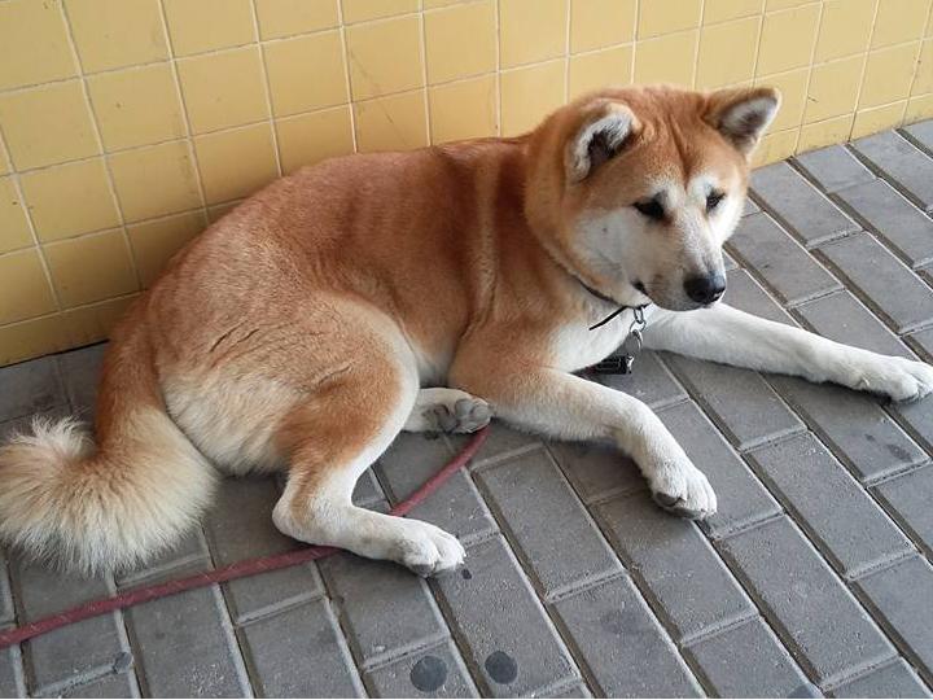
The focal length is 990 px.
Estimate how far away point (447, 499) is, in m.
2.484
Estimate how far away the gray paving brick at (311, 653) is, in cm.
212.9
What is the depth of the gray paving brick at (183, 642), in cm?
214.8
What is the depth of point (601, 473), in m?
2.508
